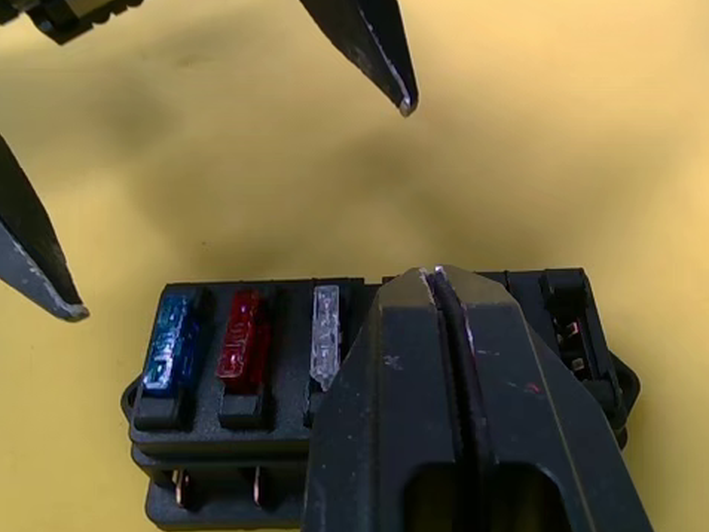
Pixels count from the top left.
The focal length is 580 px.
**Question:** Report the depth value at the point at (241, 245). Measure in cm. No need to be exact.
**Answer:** 16 cm.

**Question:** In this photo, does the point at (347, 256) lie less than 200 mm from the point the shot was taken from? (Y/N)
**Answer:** Y.

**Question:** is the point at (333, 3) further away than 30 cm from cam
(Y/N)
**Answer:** N.

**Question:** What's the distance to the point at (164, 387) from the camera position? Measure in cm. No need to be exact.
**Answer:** 11 cm.

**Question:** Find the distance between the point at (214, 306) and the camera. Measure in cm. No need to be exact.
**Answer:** 13 cm.

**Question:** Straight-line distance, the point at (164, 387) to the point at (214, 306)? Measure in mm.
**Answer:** 22 mm.

